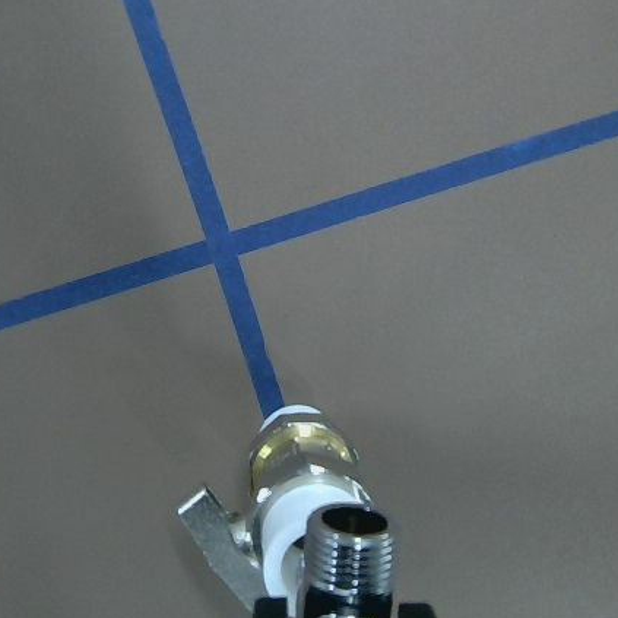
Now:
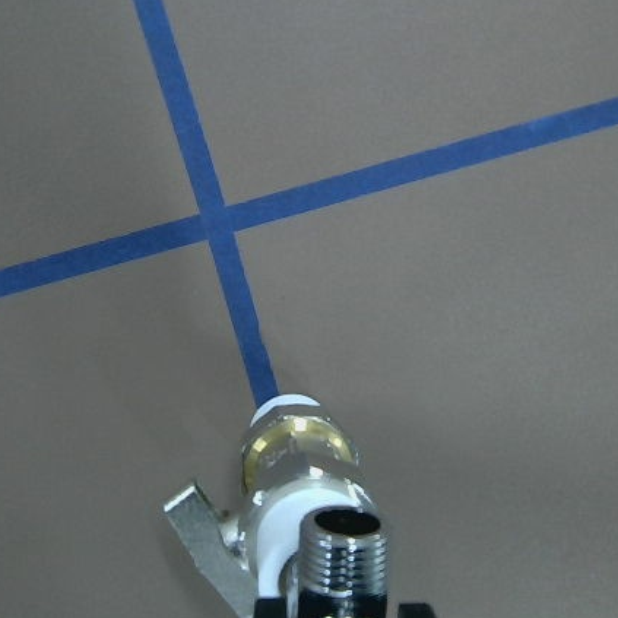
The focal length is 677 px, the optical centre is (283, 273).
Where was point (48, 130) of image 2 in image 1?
[62, 166]
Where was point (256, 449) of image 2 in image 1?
[262, 455]
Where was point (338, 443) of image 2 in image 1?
[338, 446]
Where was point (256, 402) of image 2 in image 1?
[263, 414]
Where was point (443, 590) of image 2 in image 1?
[445, 588]
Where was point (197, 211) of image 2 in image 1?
[204, 237]
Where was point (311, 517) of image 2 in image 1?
[318, 515]
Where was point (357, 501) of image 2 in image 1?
[361, 499]
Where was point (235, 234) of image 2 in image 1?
[240, 257]
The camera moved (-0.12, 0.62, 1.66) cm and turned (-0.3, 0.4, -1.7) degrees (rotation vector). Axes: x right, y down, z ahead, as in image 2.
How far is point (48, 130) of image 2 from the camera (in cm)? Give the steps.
Same point in image 1: (62, 166)
Lens distortion: small
Corrected for the turn = (62, 166) rotated by (0.3, -0.4, 1.7) degrees = (60, 156)
Disparity in y = 156 - 130 = 26 px
Pixels from centre = 156 - 273 = -117 px
Depth = (focal length · move down - pixels from centre · move ahead) / disparity = (677 · 0.62 - (-117) · 1.66) / 26 = (419.74 - (-194.22)) / 26 = 613.96 / 26 = 23.6 cm
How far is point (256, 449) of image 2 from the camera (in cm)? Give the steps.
Same point in image 1: (262, 455)
Lens distortion: small
Corrected for the turn = (262, 455) rotated by (0.3, -0.4, 1.7) degrees = (252, 450)
Disparity in x = 252 - 256 = -4 px, too small to triangulate
Depth by eye ≈ 23.2 cm
